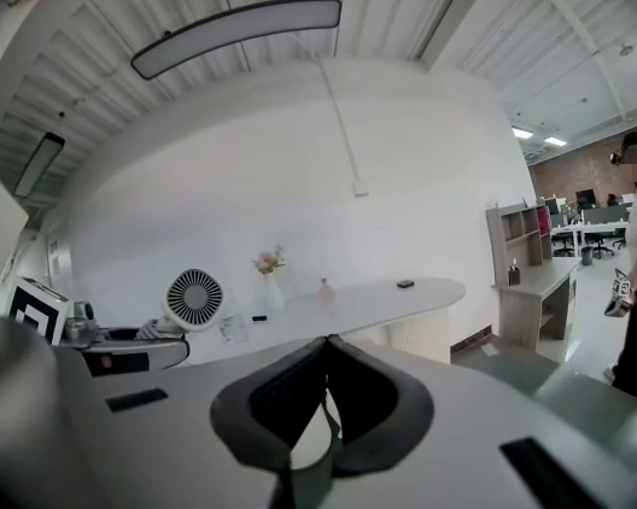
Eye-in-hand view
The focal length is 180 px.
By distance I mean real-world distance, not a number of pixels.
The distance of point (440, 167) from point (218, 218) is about 154.6 centimeters.
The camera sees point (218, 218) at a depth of 105.9 centimeters.
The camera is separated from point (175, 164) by 104.8 centimeters.
